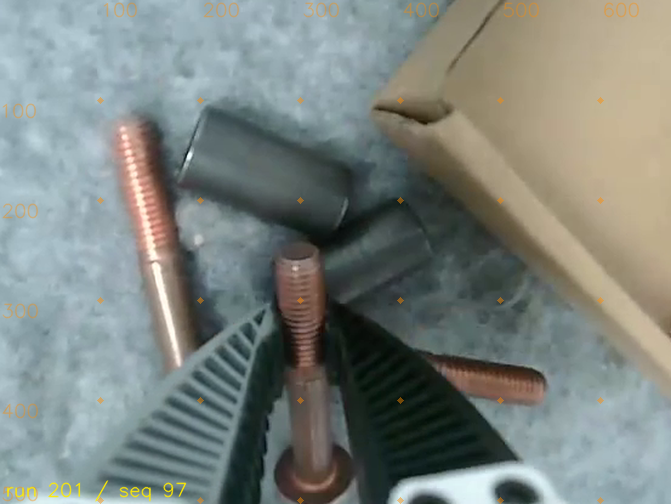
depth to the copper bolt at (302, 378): 0.12 m
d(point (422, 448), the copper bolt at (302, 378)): 0.04 m
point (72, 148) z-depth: 0.12 m
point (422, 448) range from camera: 0.09 m
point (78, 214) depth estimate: 0.13 m
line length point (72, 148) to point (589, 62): 0.13 m
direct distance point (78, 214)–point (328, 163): 0.06 m
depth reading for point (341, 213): 0.12 m
